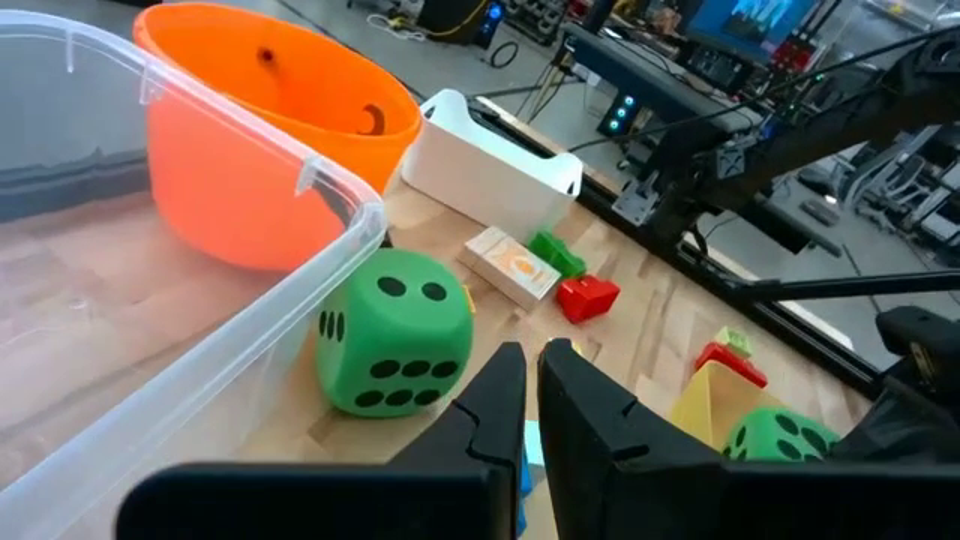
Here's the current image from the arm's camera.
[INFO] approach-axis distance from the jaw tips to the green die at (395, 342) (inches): 5.5
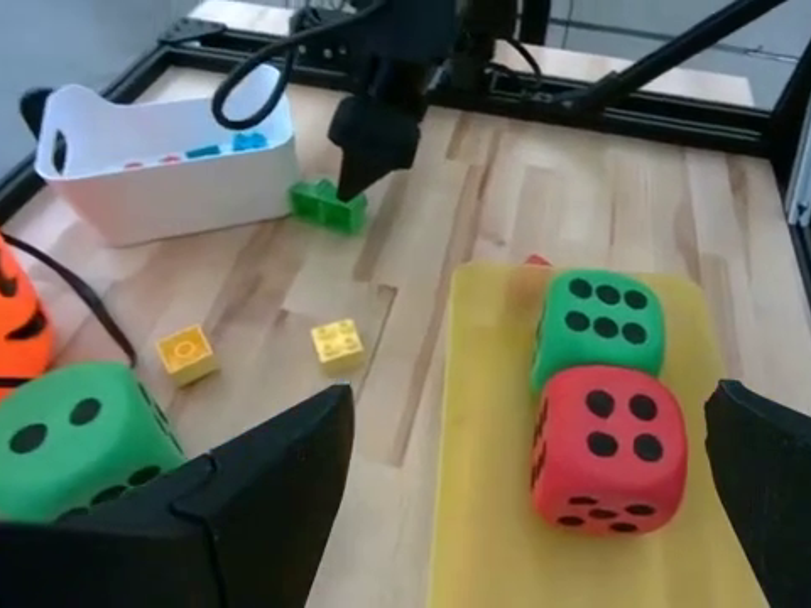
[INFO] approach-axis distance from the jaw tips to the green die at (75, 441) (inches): 5.8
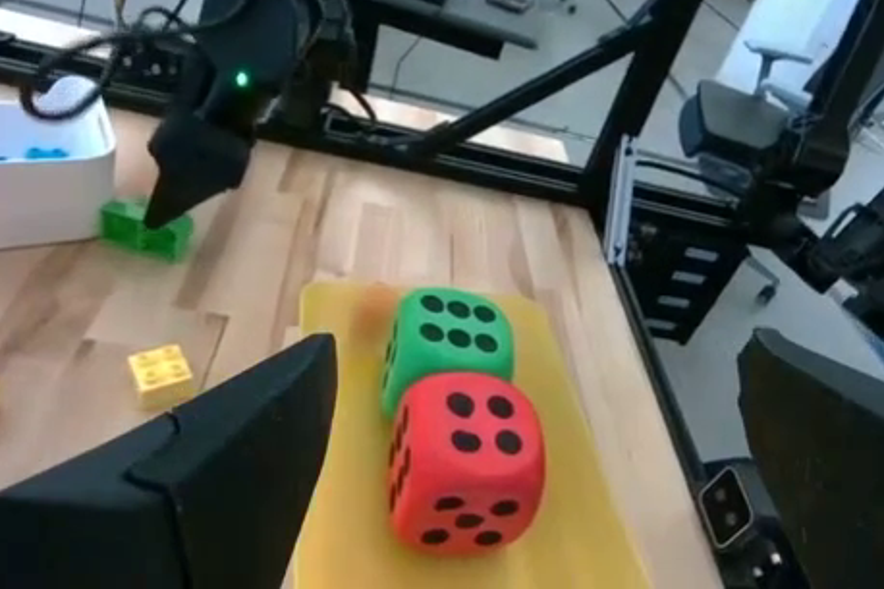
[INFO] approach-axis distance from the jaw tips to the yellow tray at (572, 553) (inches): 8.4
